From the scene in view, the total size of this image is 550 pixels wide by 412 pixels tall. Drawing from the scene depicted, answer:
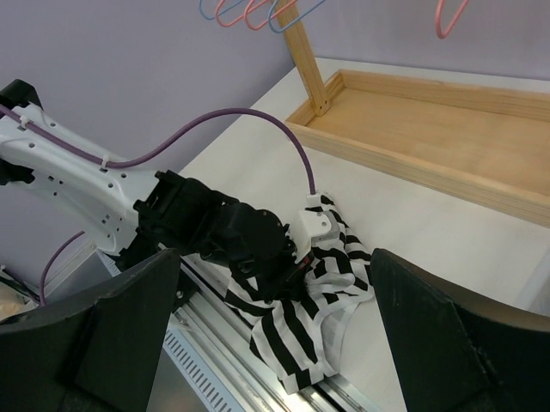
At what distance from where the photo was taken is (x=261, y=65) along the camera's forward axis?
1051mm

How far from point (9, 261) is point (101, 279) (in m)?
0.22

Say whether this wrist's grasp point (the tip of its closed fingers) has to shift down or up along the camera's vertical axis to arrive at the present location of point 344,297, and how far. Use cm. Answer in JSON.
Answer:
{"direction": "down", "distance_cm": 12.0}

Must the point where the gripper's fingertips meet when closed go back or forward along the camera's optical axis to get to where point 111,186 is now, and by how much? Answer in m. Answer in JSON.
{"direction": "forward", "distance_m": 0.245}

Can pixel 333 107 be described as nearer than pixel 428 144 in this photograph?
No

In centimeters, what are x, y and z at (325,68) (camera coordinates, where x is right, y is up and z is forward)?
(14.2, 42.9, 101.6)

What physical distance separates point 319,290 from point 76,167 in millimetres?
381

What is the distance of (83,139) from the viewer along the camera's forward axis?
40.8 centimetres

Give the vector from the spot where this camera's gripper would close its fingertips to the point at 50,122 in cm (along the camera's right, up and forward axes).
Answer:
(-27.2, 12.4, 24.9)

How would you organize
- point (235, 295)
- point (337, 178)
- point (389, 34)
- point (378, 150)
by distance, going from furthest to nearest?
point (389, 34), point (337, 178), point (378, 150), point (235, 295)

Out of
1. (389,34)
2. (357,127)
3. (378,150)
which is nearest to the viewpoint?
(378,150)

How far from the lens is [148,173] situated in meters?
0.40

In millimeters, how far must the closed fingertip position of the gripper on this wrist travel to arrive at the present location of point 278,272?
318

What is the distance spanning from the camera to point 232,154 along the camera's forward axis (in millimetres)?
907

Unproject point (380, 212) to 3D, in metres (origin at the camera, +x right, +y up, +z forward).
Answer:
(0.188, -0.005, 0.621)

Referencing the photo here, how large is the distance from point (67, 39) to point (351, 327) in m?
0.79

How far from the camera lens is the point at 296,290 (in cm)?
52.4

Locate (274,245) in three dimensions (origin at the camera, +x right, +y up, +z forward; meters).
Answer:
(-0.005, -0.042, 0.402)

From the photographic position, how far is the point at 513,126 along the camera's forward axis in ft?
2.05

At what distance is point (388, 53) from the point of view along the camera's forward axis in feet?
2.91

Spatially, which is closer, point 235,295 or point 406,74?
point 235,295

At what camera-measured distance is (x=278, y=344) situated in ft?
1.70

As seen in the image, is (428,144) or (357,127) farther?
(357,127)

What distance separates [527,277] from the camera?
465 mm

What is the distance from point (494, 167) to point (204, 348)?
596 millimetres

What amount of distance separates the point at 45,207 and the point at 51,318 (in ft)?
2.87

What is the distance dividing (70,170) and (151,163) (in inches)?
21.85
